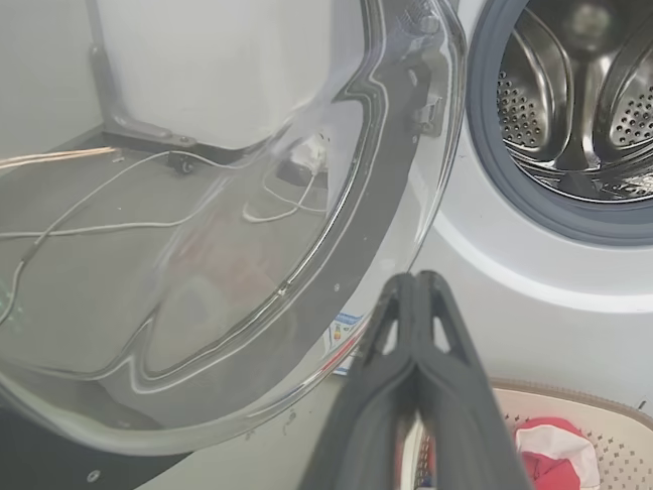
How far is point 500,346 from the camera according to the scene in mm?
598

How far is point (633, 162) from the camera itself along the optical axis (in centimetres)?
77.4

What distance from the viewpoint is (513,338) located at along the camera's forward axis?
584 mm

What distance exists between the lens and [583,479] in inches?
20.31

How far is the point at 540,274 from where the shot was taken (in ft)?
1.776

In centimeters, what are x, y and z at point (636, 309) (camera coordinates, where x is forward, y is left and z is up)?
(50.9, -35.4, -7.4)

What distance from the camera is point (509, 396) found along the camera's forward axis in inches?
21.59

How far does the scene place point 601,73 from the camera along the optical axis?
739 mm

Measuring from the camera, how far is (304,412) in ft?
2.278

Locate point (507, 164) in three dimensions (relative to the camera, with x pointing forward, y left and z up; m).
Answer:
(0.488, -0.185, 0.084)

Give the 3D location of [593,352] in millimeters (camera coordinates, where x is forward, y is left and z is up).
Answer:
(560, -328, -135)

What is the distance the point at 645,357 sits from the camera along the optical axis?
0.538 meters
